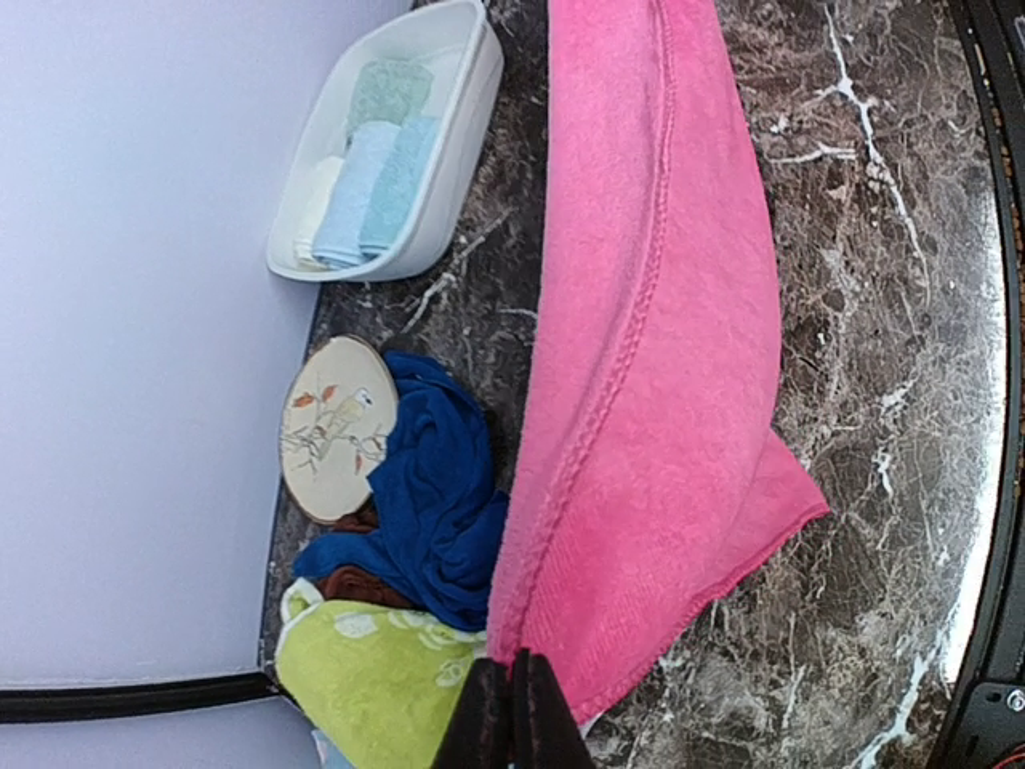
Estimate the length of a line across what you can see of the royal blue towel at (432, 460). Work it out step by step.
Actual size ≈ 18.9 cm
Opposite edges: (392, 585), (457, 386)
Size in pixels = sqrt((457 - 392)^2 + (585 - 386)^2) = 209 px
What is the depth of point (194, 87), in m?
0.520
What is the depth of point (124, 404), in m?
0.510
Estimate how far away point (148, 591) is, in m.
0.534
